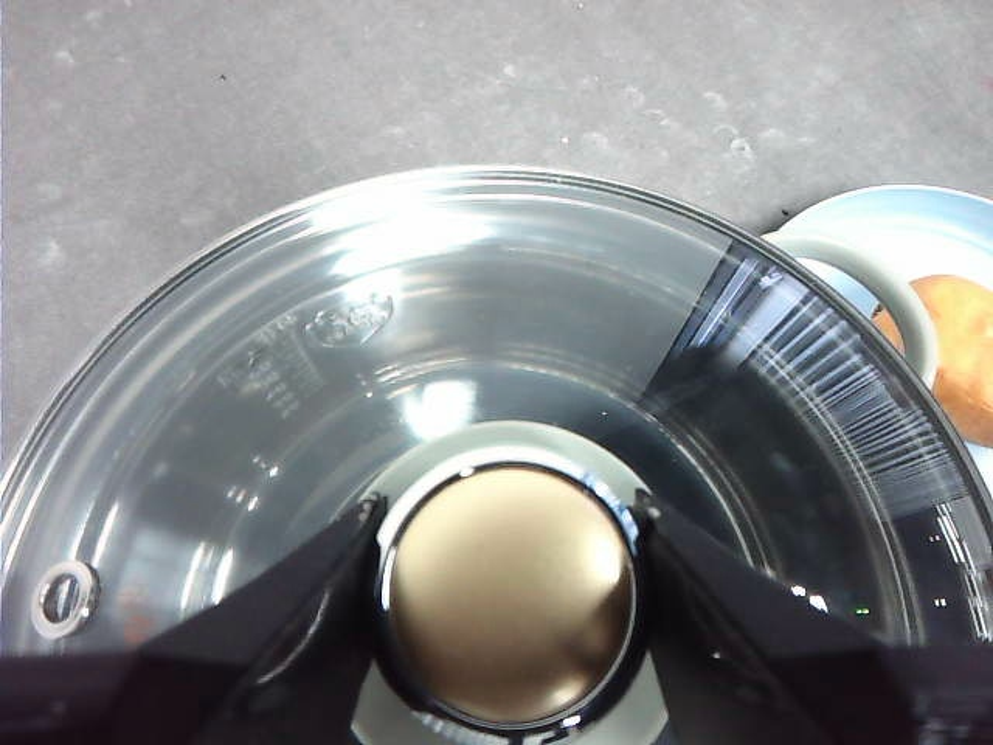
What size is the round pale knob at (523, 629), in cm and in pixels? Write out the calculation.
Physical size ~ 3.6 cm
Endpoints: (472, 475), (552, 715)
Size in the image = sqrt((552 - 472)**2 + (715 - 475)**2) = 253 px
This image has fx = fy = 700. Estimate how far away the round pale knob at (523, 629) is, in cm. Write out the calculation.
Distance = focal length * physical size / size in the image = 700 * 3.6 / 253 = 10.0 cm
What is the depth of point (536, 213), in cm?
19.5
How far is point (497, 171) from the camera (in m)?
0.195
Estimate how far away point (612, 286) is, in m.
0.194
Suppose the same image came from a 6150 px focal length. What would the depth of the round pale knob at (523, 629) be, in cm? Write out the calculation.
Distance = focal length * physical size / size in the image = 6150 * 3.6 / 253 = 87.5 cm
